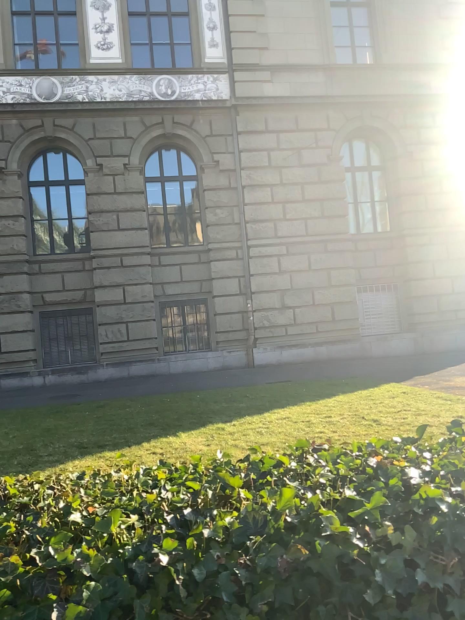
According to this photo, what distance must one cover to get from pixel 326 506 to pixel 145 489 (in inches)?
21.7

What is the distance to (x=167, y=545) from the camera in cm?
126

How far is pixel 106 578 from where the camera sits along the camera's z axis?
1.17 meters

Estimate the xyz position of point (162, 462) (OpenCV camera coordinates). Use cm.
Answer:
(-25, 57, 183)

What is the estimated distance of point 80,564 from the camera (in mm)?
1247

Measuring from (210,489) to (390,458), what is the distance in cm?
58

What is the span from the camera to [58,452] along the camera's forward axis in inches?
187

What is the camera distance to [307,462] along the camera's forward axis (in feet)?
5.80

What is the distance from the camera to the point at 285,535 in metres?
1.30

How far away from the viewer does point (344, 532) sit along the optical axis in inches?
52.4

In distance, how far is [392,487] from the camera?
5.05 ft

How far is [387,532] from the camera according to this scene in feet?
4.34

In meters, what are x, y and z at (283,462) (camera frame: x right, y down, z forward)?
(0.18, 0.55, 1.79)

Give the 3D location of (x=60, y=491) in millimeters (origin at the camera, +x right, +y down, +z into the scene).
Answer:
(-545, 601, 1641)
